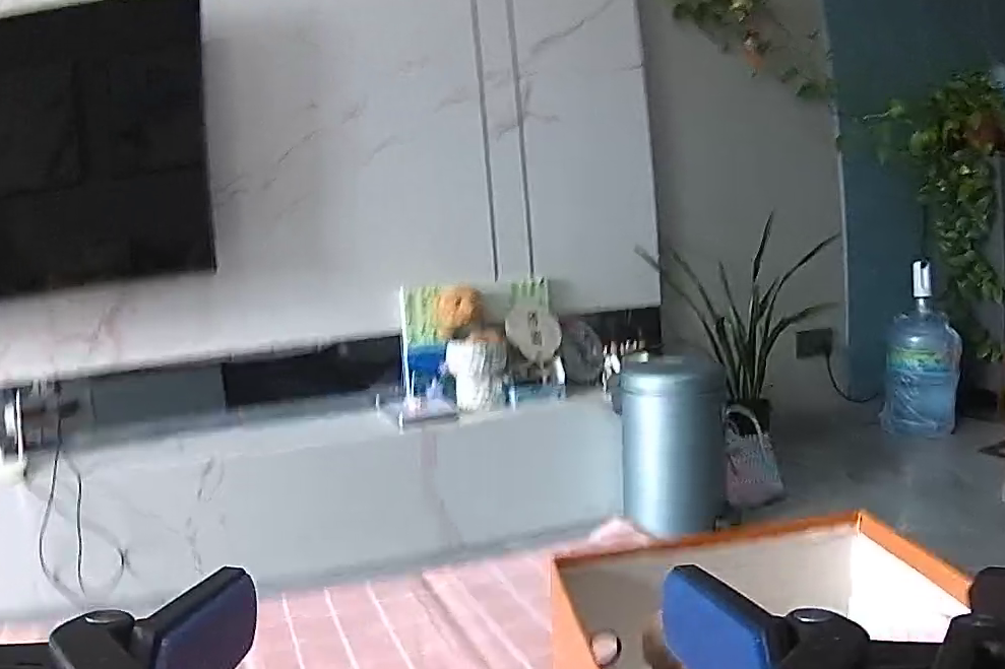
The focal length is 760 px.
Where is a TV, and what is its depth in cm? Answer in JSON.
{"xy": [27, 152], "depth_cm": 146.2}
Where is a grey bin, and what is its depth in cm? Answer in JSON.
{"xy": [671, 400], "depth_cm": 159.1}
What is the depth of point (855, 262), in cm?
224.6
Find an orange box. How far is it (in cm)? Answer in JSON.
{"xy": [852, 564], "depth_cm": 43.4}
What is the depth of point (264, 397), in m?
1.82
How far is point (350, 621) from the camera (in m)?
0.59
